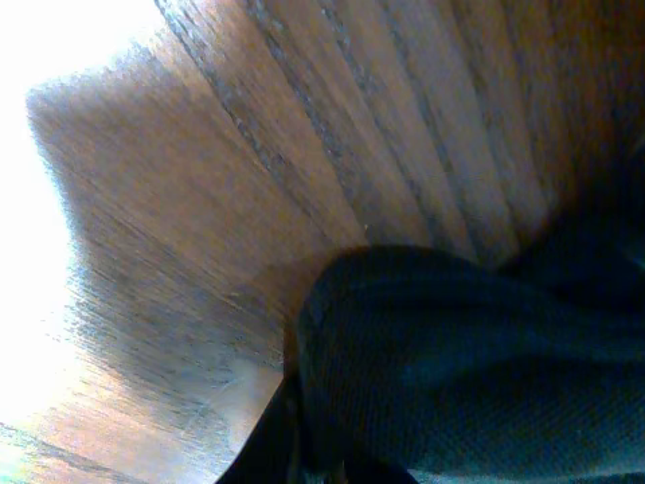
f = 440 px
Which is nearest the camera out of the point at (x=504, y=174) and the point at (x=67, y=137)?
Pretty sure it's the point at (x=67, y=137).
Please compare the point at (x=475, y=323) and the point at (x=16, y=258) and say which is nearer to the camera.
That's the point at (x=16, y=258).
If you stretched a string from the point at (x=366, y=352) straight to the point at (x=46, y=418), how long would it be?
I get 0.063m.
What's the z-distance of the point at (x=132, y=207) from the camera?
Roughly 0.061m.
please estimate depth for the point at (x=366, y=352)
I'd say 0.078m.
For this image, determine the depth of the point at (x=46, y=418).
Roughly 0.082m from the viewpoint.
